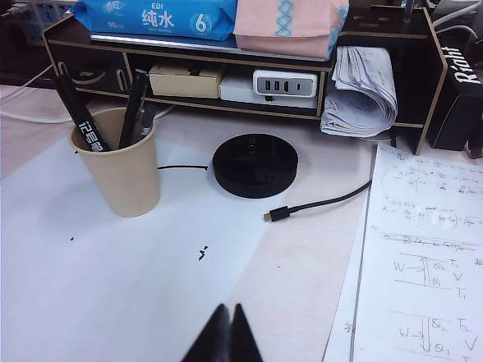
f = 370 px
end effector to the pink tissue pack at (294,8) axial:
36.7 centimeters
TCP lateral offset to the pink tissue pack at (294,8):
right by 3.0 centimeters
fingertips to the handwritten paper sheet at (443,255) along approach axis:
19.7 centimeters
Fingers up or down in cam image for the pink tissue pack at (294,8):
up
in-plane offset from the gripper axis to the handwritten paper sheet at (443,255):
right by 17.0 centimeters and down by 17.6 centimeters
